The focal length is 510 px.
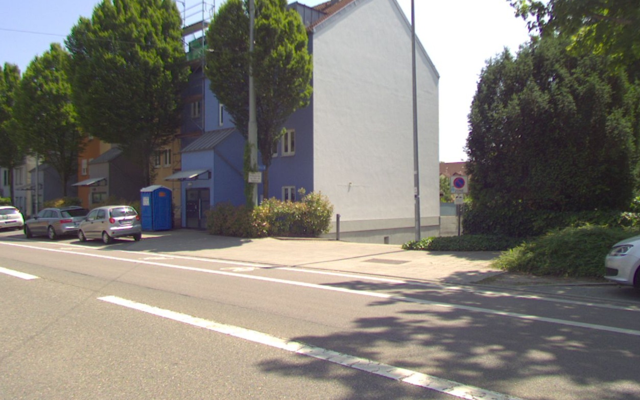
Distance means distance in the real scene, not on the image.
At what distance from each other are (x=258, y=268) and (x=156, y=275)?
2.74 m

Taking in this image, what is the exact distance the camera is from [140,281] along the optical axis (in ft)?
31.8

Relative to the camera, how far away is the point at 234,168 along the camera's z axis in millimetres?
25626

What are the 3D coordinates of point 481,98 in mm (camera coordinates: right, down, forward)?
(5090, -3097, 15933)

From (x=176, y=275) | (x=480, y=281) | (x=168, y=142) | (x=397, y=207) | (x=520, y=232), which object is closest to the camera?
(x=480, y=281)

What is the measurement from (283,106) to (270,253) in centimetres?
743

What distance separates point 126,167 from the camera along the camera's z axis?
3331 centimetres

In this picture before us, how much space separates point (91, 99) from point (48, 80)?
11.5 metres

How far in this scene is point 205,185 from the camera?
82.9 feet

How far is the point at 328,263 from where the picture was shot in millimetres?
13487

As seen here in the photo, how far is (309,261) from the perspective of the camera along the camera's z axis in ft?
45.5

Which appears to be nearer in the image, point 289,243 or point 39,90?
point 289,243

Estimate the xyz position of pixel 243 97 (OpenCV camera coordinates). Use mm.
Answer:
(-3190, -4178, 21412)

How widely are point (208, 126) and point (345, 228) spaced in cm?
919

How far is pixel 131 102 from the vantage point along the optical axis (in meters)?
26.2

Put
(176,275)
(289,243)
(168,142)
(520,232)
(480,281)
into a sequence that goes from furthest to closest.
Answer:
1. (168,142)
2. (289,243)
3. (520,232)
4. (176,275)
5. (480,281)

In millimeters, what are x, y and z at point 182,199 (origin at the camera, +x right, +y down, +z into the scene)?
(-7124, -38, 26590)

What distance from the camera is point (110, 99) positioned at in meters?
26.1

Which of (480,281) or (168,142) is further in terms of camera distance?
(168,142)

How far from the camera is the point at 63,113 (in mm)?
34453

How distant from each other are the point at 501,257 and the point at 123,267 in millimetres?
9571

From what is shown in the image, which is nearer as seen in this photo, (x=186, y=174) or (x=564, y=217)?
(x=564, y=217)

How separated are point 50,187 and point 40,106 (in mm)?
8200
